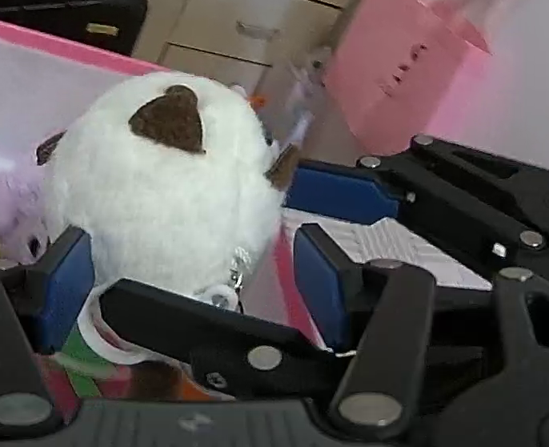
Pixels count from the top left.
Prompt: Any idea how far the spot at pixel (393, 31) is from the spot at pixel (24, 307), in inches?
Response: About 38.7 inches.

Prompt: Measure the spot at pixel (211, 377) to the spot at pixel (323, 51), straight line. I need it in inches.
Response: I'd say 47.2 inches.

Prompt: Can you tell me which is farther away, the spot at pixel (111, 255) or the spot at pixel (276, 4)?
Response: The spot at pixel (276, 4), it's more distant.

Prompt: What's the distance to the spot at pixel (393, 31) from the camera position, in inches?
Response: It's about 39.0 inches away.

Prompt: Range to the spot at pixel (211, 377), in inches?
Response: Close to 5.2 inches.

